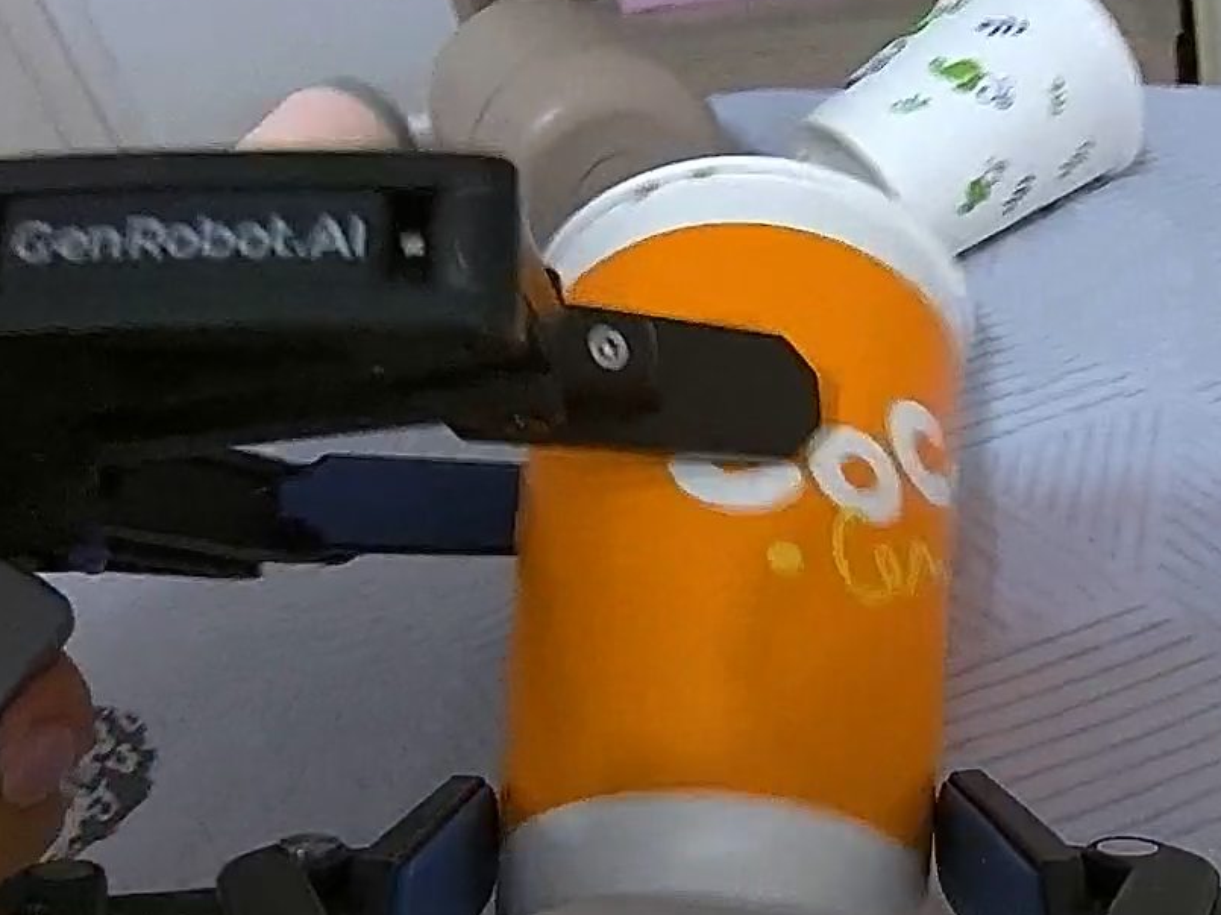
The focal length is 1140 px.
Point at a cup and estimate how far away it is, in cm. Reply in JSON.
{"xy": [727, 639], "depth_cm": 13.2}
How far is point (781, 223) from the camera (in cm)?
18.4
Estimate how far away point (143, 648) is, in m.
0.28
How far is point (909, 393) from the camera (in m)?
0.18
